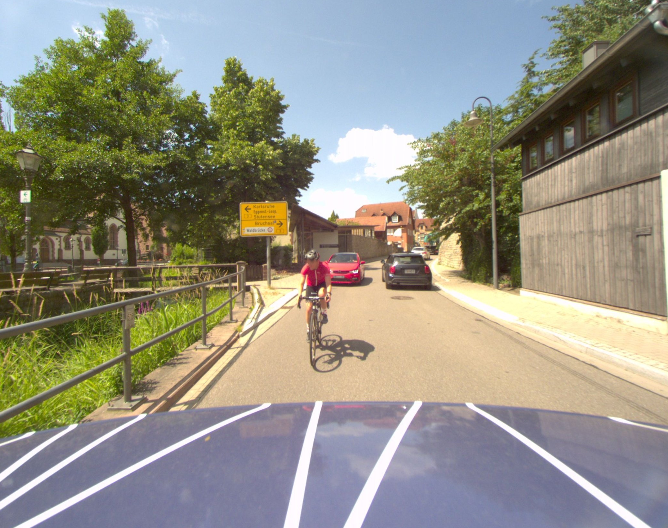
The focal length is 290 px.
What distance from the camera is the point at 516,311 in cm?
797

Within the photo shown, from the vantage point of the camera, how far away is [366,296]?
11.0 m

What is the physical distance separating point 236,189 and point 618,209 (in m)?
20.0

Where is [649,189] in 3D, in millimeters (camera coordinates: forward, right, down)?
(5024, 5105, -1214)

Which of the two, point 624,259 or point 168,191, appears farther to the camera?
point 168,191

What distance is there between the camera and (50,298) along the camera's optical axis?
6.60 meters

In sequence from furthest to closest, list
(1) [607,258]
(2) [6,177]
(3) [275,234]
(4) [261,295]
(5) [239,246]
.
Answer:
(5) [239,246]
(2) [6,177]
(3) [275,234]
(4) [261,295]
(1) [607,258]

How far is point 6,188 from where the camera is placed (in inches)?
441

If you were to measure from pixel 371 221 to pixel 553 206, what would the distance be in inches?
1790

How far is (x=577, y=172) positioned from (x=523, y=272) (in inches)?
127

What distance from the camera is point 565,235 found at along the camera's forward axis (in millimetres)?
7050

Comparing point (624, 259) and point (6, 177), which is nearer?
point (624, 259)

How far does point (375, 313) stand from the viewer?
26.4 feet

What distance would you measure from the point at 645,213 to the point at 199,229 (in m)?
24.7

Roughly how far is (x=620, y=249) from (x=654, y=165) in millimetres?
1439

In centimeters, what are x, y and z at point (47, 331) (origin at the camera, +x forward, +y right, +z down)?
(650, -665, 155)

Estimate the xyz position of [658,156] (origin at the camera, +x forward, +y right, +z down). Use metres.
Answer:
(4.99, 5.21, -1.74)

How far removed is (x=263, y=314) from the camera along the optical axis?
7475mm

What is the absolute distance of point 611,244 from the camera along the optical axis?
227 inches

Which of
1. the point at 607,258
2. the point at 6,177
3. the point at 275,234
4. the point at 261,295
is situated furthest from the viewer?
the point at 6,177

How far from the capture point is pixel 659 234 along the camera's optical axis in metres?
4.86

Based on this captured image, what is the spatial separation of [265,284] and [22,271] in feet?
25.6

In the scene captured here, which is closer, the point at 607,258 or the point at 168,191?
the point at 607,258
